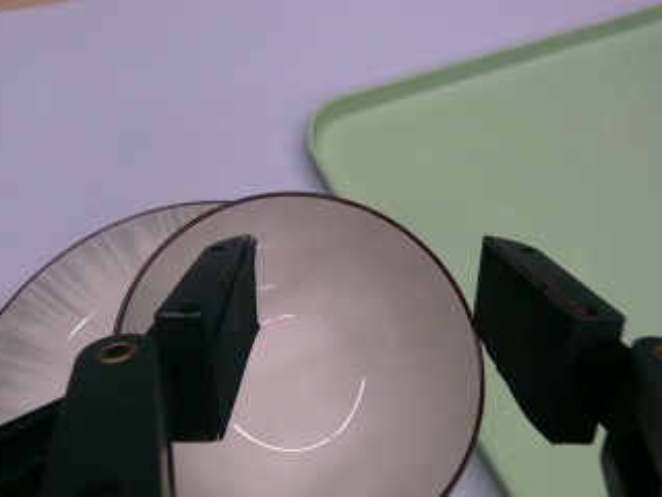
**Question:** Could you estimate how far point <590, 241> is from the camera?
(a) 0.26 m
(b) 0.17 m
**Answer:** a

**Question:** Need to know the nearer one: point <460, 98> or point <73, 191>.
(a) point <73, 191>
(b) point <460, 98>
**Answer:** a

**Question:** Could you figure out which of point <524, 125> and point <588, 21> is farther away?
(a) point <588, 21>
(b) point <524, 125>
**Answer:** a

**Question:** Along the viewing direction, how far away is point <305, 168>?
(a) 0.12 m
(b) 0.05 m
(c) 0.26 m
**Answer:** c

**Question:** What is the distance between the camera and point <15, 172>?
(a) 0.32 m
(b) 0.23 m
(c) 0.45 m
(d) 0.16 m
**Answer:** b

